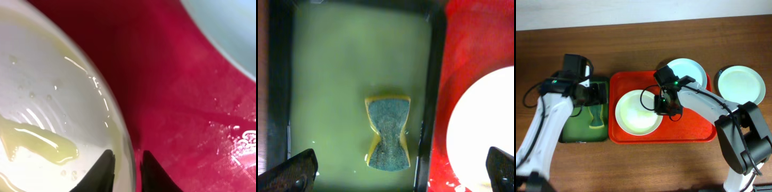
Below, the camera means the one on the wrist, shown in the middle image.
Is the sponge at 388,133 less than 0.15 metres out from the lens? No.
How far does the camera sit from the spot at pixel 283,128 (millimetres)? 225 millimetres.
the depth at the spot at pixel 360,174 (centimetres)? 24.3 centimetres.
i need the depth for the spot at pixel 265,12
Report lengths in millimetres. 228 millimetres.
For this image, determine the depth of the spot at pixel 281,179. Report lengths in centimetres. 7.3 centimetres.
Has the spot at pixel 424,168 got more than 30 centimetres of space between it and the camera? No.
